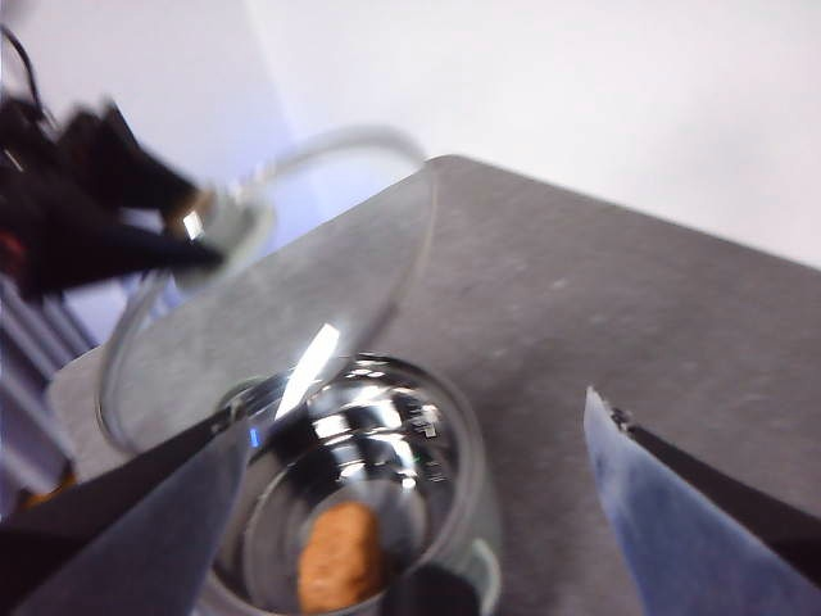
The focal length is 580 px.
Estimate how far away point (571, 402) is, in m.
0.606
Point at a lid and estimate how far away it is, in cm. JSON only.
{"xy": [284, 295], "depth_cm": 85.3}
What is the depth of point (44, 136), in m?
0.318
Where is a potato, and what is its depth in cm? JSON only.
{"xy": [340, 556], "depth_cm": 41.7}
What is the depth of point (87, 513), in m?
0.080
